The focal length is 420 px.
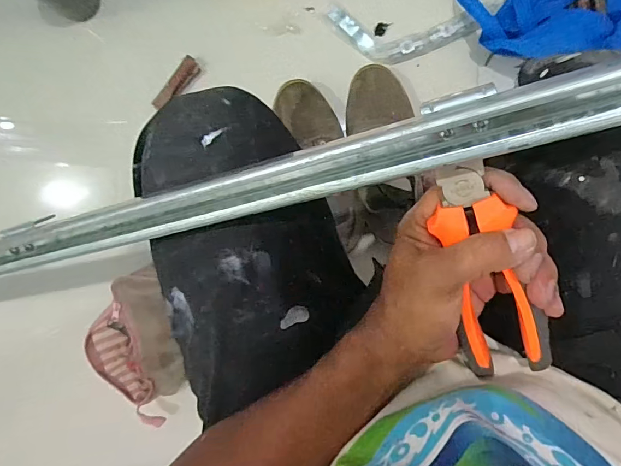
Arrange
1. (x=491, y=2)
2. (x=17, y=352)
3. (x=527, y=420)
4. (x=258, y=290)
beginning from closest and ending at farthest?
(x=527, y=420) < (x=258, y=290) < (x=491, y=2) < (x=17, y=352)

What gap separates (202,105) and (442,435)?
0.28 m

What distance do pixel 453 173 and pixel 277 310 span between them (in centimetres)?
16.9

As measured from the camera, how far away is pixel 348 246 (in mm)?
682

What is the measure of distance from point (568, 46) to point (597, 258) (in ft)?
1.41

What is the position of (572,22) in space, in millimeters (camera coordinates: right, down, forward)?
(398, -320, 580)

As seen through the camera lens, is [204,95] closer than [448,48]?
Yes

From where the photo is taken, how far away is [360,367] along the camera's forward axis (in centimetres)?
28.7

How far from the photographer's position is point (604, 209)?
0.926 ft

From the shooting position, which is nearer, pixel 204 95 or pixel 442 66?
pixel 204 95

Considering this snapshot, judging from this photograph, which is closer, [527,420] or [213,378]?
[527,420]

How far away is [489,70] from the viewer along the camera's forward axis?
2.190 ft

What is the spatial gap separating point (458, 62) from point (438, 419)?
1.998 feet

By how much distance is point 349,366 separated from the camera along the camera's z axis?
0.29 metres

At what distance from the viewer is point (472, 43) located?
66.8 centimetres

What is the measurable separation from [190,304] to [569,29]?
2.102 feet

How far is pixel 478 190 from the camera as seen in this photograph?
0.842 feet

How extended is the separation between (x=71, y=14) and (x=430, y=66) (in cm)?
59.5

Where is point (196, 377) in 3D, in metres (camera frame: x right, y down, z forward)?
(-0.089, 0.114, 0.363)

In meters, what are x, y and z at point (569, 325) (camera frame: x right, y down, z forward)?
(0.200, 0.070, 0.315)

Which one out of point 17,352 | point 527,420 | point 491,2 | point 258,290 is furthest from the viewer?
point 17,352

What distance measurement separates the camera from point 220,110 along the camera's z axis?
330 millimetres

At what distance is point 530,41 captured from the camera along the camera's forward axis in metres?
0.58
